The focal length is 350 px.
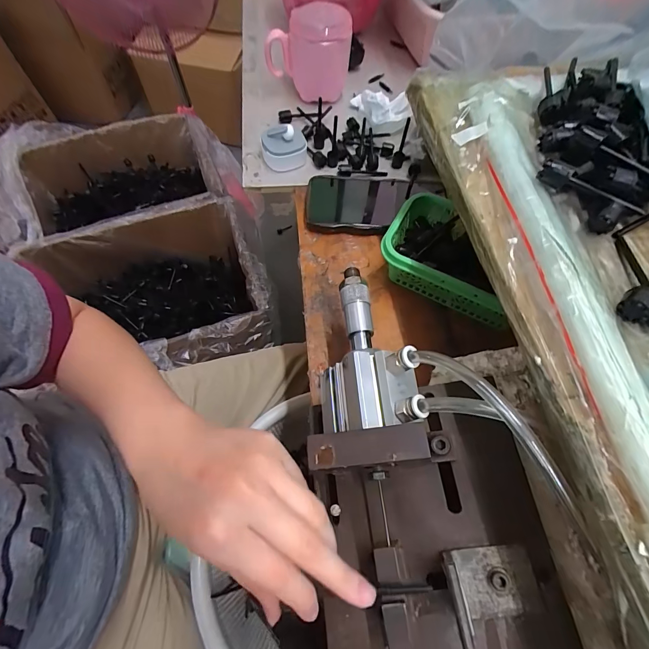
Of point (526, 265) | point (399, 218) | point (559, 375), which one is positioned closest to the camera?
point (559, 375)

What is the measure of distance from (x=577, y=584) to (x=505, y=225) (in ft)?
0.746

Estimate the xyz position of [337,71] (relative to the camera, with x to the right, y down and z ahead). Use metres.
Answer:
(0.018, -0.367, 0.503)

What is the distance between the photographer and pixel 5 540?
0.219 m

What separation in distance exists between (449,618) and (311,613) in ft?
0.288

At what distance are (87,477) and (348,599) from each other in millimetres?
276

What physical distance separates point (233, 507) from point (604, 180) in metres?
0.278

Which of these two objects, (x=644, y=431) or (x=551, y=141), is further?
(x=551, y=141)

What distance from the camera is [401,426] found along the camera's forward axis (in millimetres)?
200

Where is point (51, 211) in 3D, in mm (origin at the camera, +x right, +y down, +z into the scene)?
(-730, -304, 931)

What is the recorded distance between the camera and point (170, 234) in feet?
2.626

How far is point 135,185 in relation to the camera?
92.1 cm

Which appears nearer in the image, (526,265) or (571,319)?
(571,319)

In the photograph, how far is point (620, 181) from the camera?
0.205 m

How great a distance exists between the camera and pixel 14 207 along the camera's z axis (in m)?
0.703

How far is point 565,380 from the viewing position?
0.573ft

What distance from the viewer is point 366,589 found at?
0.194 meters

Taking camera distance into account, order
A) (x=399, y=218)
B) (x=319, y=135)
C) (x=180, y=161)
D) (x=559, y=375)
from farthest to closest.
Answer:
(x=180, y=161), (x=319, y=135), (x=399, y=218), (x=559, y=375)

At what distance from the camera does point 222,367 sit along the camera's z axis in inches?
20.10

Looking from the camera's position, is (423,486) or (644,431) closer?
(644,431)

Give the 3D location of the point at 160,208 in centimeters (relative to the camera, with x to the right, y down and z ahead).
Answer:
(-35.4, -25.0, 75.0)

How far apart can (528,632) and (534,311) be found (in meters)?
0.185

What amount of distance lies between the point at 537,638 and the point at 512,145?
305 mm
